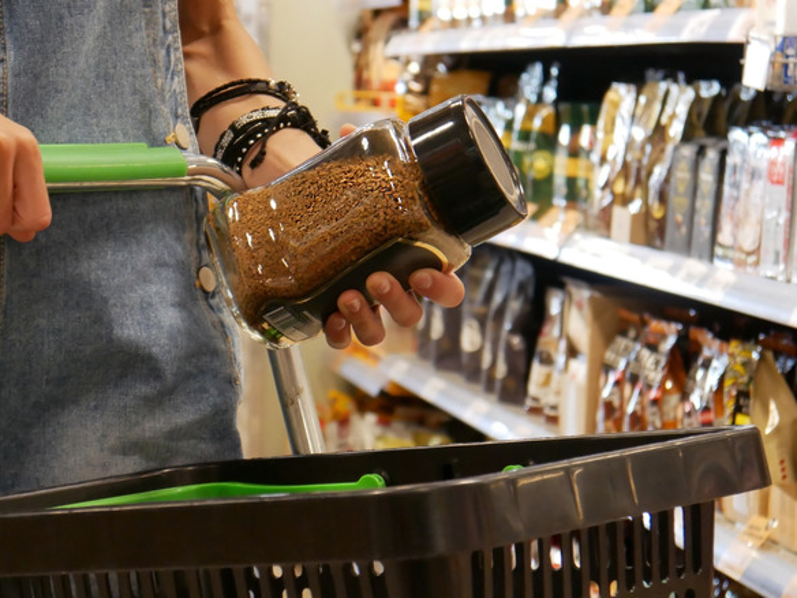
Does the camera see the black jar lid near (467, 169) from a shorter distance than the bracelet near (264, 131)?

Yep.

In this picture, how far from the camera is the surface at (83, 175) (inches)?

37.3in, roughly.

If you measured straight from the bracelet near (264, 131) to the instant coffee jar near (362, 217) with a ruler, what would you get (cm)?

Close to 15.4cm.

